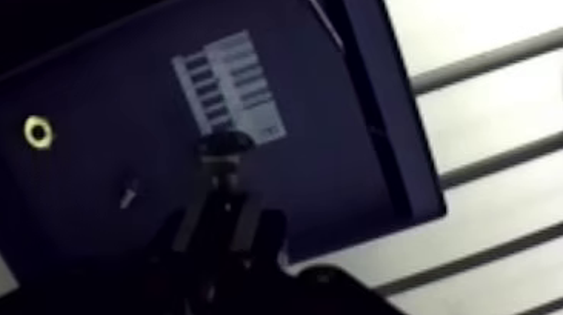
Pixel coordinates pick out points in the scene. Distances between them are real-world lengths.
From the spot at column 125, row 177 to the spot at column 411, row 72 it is 5.5 in.
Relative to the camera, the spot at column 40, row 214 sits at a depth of 11.2 in.
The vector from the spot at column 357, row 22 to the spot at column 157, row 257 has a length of 4.9 in.
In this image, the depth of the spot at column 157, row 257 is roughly 5.5 in.
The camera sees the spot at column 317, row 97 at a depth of 10.0 in.
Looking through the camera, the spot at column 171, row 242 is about 5.9 in away.
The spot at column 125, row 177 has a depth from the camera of 10.8 in.
